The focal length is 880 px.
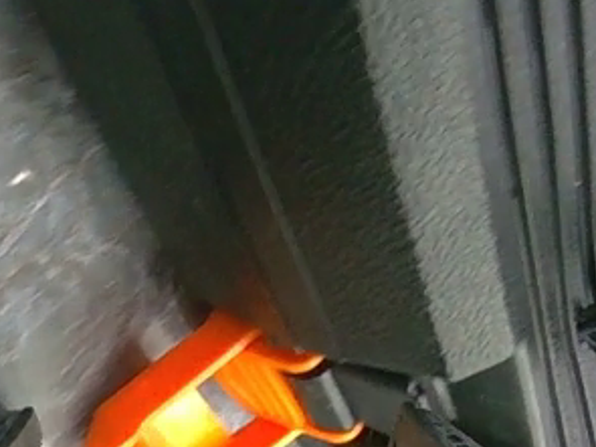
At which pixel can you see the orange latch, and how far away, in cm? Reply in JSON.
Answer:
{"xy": [196, 427], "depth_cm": 17.3}

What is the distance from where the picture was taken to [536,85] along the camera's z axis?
123mm

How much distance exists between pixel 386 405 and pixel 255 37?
0.081 m

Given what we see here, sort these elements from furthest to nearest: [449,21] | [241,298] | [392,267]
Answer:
[241,298] → [392,267] → [449,21]

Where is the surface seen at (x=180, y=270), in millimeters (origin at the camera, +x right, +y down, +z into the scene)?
(-22, 9, 159)

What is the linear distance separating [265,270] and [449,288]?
0.095 feet

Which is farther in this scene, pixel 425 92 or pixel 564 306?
pixel 564 306

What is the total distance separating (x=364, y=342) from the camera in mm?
135

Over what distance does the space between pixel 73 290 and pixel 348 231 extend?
5.7 cm

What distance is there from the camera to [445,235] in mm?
116

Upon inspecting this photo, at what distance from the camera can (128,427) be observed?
0.507ft

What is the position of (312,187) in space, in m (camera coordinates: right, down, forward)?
(0.002, -0.004, 0.114)

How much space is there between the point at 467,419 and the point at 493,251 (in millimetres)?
48

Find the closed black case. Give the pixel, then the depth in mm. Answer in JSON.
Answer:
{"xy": [459, 75], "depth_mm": 103}

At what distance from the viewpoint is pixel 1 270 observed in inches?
5.34

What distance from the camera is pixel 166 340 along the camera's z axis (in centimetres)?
17.3

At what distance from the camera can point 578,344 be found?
169mm

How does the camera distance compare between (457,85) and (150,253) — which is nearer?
(457,85)

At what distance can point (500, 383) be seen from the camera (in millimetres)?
149
